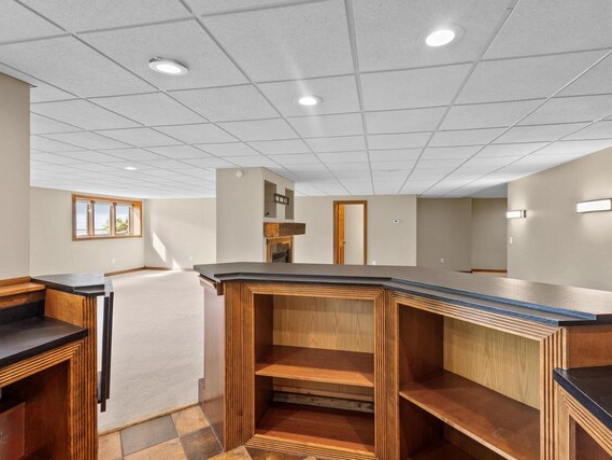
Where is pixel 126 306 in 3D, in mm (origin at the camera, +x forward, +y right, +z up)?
(5909, -3259, -1389)

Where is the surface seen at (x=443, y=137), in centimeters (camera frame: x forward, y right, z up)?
(316, 137, 92)

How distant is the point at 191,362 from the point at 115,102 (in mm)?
2612

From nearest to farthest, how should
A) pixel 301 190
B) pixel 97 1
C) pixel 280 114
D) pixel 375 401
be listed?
pixel 97 1 → pixel 375 401 → pixel 280 114 → pixel 301 190

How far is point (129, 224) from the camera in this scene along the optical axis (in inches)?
398

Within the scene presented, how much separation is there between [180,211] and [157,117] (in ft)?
26.5

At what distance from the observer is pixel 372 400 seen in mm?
2150

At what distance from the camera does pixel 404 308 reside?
1.73 metres

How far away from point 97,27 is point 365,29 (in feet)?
4.01

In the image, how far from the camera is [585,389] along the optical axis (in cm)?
92

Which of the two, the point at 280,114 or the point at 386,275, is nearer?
the point at 386,275

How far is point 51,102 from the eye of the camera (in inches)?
93.2

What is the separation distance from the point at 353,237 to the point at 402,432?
8.46 metres

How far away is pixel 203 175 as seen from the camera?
5.42 meters

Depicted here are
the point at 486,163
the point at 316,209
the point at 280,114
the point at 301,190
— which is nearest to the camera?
the point at 280,114

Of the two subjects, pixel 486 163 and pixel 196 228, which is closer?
pixel 486 163

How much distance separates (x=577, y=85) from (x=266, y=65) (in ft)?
6.44

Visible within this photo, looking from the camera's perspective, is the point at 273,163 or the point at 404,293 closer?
the point at 404,293

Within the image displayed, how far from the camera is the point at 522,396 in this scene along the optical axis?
1.49m

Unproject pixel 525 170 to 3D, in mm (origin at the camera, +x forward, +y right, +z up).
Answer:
(4910, 3420, 921)

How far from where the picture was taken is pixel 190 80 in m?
2.00

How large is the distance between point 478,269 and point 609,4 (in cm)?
941

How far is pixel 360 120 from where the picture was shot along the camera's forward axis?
2.68m
